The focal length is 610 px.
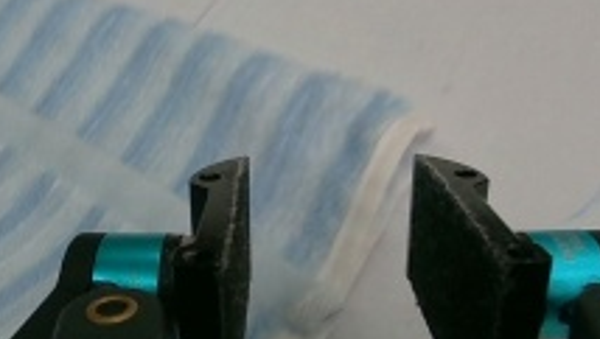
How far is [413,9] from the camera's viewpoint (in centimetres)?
20.1

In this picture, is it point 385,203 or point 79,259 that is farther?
point 385,203

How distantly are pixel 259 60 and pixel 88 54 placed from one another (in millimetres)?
59

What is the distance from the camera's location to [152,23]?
0.209m

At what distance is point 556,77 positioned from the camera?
0.589ft

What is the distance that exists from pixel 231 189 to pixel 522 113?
0.364 ft

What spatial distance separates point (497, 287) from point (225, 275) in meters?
0.033

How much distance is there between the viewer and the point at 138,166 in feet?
0.572

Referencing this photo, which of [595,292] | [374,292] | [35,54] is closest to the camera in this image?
[595,292]

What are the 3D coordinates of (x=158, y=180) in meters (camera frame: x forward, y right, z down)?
(0.171, -0.040, 0.003)

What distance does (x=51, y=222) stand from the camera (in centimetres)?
16.6

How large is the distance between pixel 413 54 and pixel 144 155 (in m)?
0.087

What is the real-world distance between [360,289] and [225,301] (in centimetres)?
7.8

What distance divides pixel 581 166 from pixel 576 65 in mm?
36

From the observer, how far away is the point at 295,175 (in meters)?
0.167

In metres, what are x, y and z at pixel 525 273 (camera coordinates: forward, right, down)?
(0.072, 0.026, 0.012)

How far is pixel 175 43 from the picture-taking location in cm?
20.2

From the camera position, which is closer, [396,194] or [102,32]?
[396,194]

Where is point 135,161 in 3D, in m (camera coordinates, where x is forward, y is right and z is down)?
(0.176, -0.048, -0.002)

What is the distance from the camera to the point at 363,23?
0.199m

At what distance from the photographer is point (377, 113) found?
176 mm

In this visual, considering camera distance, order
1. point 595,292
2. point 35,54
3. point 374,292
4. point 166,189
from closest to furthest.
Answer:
point 595,292 < point 374,292 < point 166,189 < point 35,54
